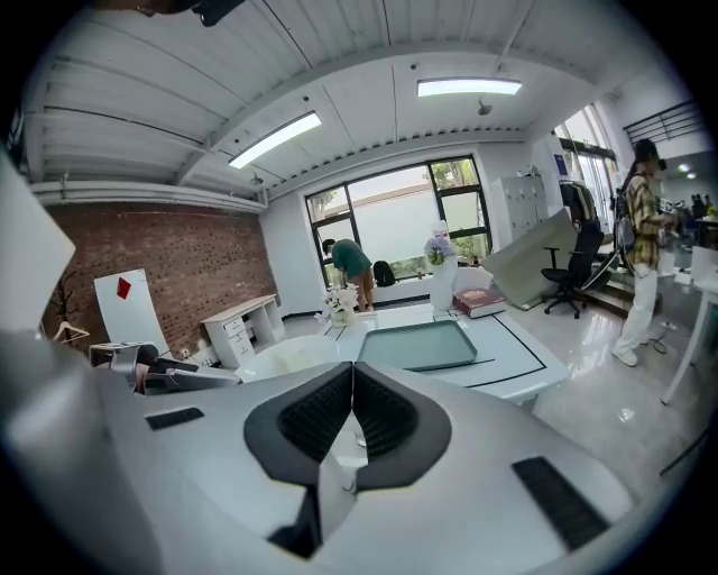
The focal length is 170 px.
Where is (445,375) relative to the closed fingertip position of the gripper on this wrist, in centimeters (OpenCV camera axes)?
(22.9, 17.7, 25.3)

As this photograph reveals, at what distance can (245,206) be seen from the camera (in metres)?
2.843

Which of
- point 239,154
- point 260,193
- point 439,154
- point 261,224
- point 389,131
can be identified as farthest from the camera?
point 261,224

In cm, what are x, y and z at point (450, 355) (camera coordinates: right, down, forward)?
(26.5, 20.5, 41.9)

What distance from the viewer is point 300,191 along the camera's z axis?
3206 mm

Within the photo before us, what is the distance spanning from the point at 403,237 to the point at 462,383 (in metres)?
3.198

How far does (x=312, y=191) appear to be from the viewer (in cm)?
334.1

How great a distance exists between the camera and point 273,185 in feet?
10.407

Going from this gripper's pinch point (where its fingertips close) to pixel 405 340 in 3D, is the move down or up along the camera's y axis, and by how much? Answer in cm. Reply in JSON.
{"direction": "down", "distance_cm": 14.8}

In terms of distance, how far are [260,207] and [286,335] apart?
2.683 m

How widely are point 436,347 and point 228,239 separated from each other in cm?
357.5

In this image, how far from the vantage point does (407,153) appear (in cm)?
258.4

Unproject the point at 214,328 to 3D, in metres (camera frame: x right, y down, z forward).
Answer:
(-1.938, 0.629, 1.881)

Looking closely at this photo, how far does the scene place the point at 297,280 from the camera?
144.05 inches

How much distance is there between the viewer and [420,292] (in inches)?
120.49

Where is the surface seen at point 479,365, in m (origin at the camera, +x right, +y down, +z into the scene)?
(0.315, 0.212, 0.351)

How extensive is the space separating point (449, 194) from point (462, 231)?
2.531 ft

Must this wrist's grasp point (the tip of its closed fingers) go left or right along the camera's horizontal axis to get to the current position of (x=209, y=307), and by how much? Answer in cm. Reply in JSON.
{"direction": "left", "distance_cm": 231.9}

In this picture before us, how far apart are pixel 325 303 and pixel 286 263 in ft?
10.604

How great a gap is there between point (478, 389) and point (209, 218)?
372.5 centimetres

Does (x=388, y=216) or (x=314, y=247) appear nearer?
(x=388, y=216)

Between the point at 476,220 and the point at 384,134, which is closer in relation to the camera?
the point at 384,134

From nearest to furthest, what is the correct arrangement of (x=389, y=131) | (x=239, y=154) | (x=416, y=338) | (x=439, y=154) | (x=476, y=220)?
1. (x=416, y=338)
2. (x=239, y=154)
3. (x=389, y=131)
4. (x=439, y=154)
5. (x=476, y=220)

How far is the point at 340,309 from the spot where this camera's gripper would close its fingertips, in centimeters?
66.7

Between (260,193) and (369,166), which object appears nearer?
(369,166)

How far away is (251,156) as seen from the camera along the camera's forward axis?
5.093ft

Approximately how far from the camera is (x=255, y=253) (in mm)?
3314
